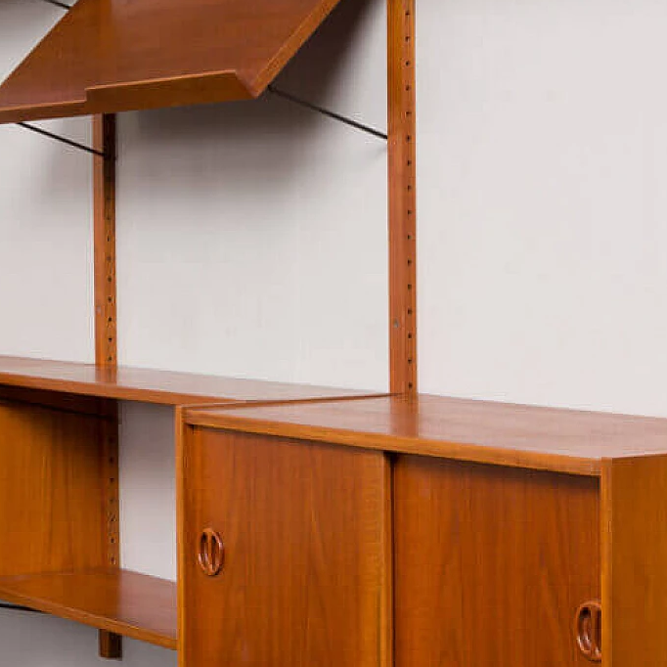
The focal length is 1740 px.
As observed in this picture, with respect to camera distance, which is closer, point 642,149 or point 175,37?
point 642,149

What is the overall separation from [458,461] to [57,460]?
166 centimetres

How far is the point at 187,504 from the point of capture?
2753mm

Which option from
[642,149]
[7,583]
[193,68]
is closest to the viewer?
[642,149]

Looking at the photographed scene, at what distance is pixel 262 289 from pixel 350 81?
1.56 feet

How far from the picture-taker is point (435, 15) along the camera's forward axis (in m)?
2.93

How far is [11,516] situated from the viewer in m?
3.72

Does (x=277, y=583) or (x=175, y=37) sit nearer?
(x=277, y=583)

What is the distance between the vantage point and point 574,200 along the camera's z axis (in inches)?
106

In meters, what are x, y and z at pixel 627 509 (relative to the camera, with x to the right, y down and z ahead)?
(0.34, 0.20, 2.04)

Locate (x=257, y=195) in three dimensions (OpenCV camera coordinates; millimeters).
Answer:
(-147, -268, 3358)

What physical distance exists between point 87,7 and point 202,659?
1.51m

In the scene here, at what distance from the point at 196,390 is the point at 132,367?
61 centimetres

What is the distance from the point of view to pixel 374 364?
122 inches

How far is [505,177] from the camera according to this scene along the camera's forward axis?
110 inches

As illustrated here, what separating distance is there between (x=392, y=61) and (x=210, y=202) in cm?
63

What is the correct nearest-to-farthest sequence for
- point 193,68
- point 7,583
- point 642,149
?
point 642,149 → point 193,68 → point 7,583

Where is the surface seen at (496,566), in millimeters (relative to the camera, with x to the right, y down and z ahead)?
(207, 296, 2243)

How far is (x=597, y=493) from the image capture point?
2070 millimetres

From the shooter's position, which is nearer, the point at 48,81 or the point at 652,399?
the point at 652,399

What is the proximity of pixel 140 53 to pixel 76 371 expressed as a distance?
0.75m

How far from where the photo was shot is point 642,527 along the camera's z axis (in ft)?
6.73

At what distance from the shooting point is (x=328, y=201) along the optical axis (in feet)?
10.4
